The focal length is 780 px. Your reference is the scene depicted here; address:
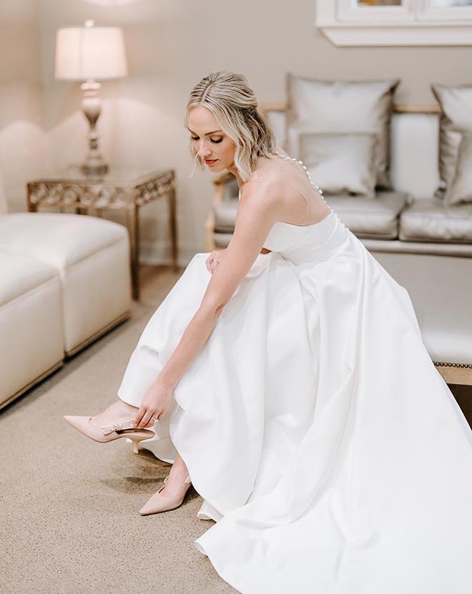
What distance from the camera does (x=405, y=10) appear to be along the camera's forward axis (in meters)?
3.99

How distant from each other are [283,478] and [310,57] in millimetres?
2813

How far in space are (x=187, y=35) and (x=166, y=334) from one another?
2.70 meters

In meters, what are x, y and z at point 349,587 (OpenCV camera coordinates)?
(0.25, 0.65, 1.74)

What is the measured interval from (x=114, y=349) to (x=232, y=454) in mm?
1415

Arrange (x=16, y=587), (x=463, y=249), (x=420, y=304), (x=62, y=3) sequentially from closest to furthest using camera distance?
(x=16, y=587), (x=420, y=304), (x=463, y=249), (x=62, y=3)

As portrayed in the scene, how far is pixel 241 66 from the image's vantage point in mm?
4305

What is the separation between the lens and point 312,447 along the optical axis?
201cm

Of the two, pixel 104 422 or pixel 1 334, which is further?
pixel 1 334

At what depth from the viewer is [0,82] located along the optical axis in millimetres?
4160

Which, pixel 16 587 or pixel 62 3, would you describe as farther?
pixel 62 3

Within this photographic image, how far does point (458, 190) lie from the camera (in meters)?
3.68

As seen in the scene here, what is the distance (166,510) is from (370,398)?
0.64m

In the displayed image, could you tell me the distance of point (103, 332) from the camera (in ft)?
11.3

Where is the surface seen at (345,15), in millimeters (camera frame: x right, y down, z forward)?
(571, -1476, 4078)

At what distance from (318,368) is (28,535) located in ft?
2.89

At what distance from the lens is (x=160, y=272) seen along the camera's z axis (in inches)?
175

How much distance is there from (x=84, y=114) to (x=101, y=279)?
1.46 m

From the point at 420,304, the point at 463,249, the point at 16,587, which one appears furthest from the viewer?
the point at 463,249

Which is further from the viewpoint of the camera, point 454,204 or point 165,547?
point 454,204

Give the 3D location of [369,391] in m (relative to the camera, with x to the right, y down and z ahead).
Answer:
(0.35, 0.24, 2.01)

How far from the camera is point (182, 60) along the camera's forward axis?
436 cm

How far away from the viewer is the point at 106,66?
4.07 meters
